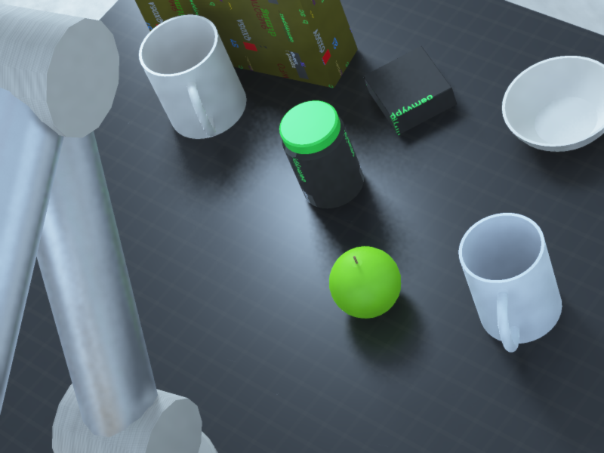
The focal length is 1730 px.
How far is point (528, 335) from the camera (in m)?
1.649
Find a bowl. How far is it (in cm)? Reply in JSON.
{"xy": [557, 103], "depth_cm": 182.4}
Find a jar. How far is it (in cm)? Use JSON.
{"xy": [321, 155], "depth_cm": 175.7}
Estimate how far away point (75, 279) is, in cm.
143.3
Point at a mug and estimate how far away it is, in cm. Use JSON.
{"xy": [519, 296], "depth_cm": 160.0}
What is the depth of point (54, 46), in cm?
129.2
